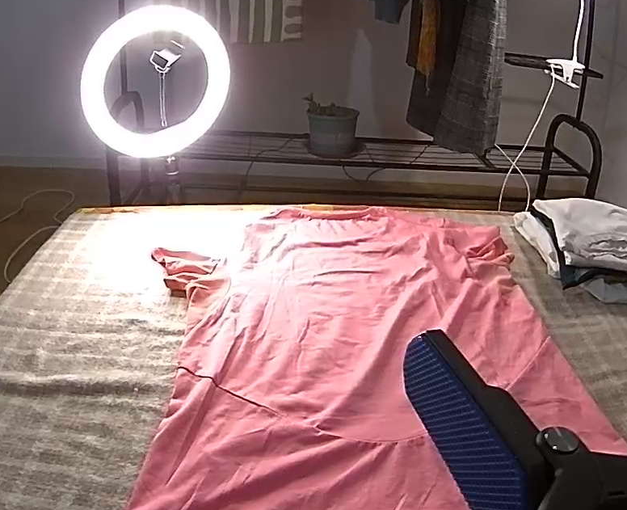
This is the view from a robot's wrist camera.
Where along the depth axis is the surface at (34, 400), counting from the camera?
About 42.8 cm.

Where along the depth axis is the surface at (124, 500), counting from the camera?
About 34.8 cm.

Where along the depth axis is the surface at (195, 387), counting from the camera?
About 46.0 cm.

Where along the depth axis is the surface at (395, 195), counting from the camera?
About 164.7 cm.

Where along the depth axis is the surface at (28, 471), counting from the camera?
About 35.6 cm.

Where along the depth axis is the surface at (181, 320), counting from the camera?
About 56.2 cm.

What is the distance between the surface at (28, 471) and the surface at (181, 320), measured point to point?
About 25.4 cm.

please estimate depth for the surface at (529, 194)
About 169.9 cm.

